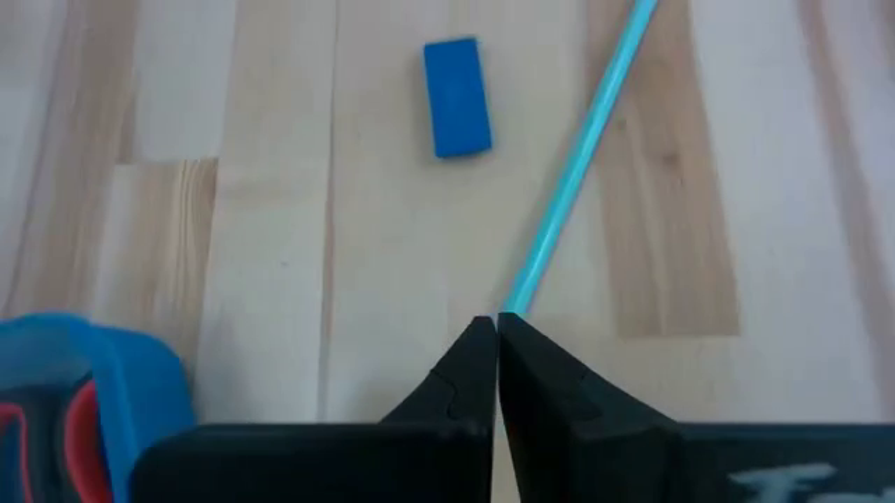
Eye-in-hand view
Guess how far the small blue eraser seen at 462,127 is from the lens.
About 15.8 centimetres
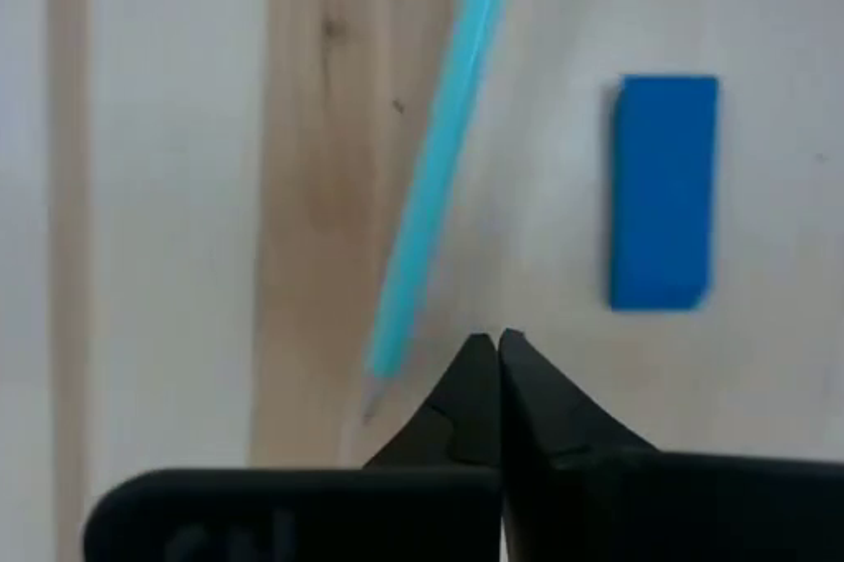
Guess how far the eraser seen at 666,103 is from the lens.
About 10.7 centimetres
